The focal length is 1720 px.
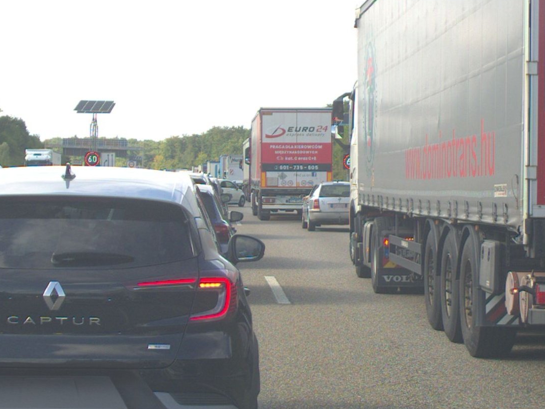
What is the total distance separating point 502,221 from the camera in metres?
13.1

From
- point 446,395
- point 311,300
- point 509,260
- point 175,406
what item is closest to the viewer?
point 175,406

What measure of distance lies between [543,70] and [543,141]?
465 millimetres

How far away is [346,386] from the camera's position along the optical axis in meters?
12.4

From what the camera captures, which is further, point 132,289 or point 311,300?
point 311,300

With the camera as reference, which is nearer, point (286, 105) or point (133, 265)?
point (133, 265)

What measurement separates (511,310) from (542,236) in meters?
2.40

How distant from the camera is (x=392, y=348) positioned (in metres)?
15.3

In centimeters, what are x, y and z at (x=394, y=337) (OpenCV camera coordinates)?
(116, 125, 1642)

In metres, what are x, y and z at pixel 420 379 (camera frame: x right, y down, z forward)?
(1.13, 1.32, 13.16)

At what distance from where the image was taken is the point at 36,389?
713 centimetres

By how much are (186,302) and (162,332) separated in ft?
0.61

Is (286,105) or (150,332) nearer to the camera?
(150,332)

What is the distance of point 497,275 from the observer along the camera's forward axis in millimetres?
13772

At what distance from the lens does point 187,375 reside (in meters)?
7.11

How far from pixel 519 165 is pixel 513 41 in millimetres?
1622

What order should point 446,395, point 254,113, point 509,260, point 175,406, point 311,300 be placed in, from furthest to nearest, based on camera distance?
point 254,113 → point 311,300 → point 446,395 → point 509,260 → point 175,406

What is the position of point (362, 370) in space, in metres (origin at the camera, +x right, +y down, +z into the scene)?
(0.70, 1.28, 13.42)

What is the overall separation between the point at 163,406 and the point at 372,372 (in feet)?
21.3

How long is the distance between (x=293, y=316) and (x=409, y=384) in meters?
5.83

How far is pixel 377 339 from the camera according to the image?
16.2 meters

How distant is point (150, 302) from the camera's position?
7169mm

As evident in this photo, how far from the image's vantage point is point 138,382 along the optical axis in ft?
23.4
